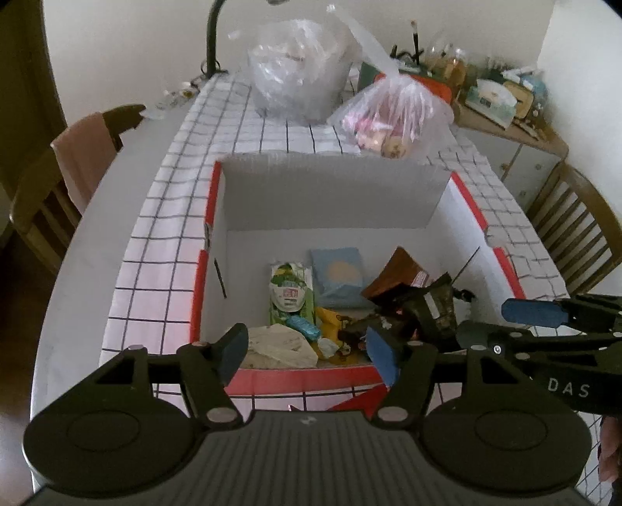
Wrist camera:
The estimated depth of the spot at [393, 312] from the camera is 26.8 centimeters.
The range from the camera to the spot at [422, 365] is 8.2 centimeters.
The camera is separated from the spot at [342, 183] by 32.2 centimeters.
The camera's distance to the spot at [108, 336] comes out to 25.4 centimeters.
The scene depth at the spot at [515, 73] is 70.3 centimeters.
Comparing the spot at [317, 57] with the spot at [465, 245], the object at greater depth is the spot at [317, 57].
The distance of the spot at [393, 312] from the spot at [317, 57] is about 47.8 centimeters.
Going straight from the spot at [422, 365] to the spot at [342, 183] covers 26.8 centimeters.
